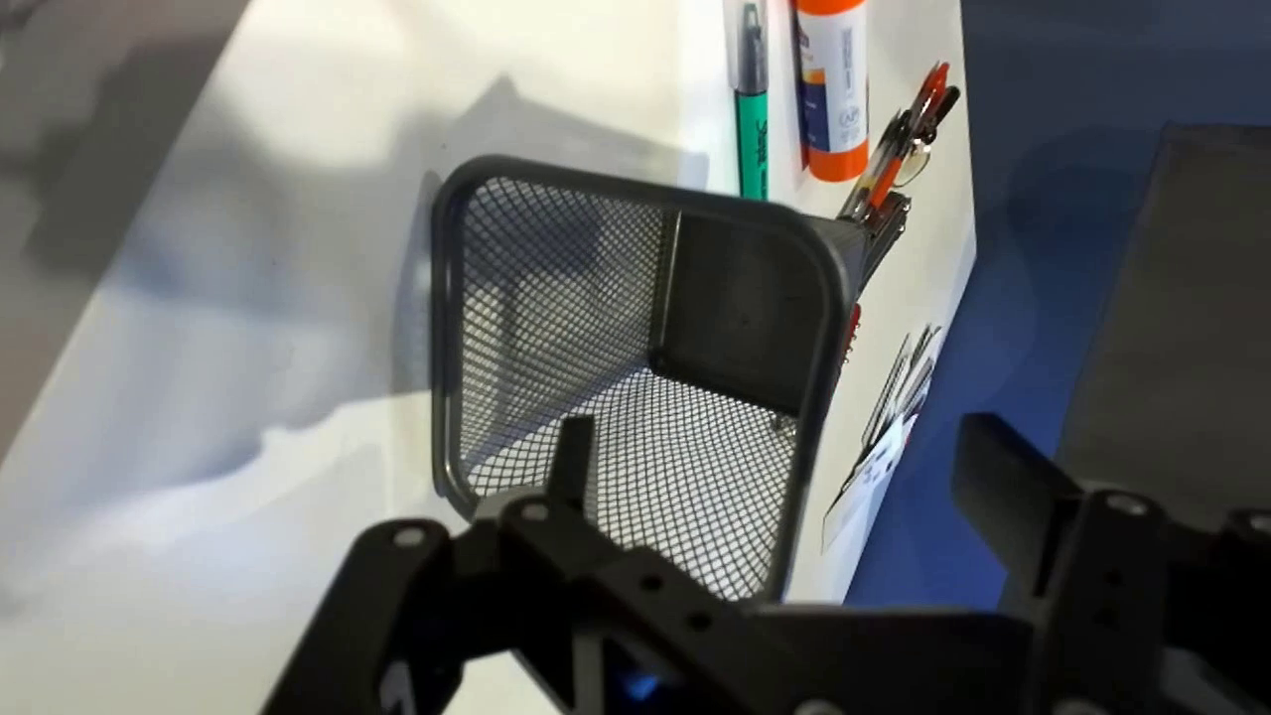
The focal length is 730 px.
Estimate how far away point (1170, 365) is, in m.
0.643
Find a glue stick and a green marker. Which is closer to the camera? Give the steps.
Glue stick: at (836, 157), depth ≈ 33.0 cm
Green marker: at (748, 90), depth ≈ 26.9 cm
Compare the depths: 26.9 < 33.0
Answer: green marker
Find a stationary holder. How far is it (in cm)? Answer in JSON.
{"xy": [641, 301], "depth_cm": 26.1}
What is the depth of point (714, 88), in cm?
25.9
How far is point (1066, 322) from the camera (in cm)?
77.5
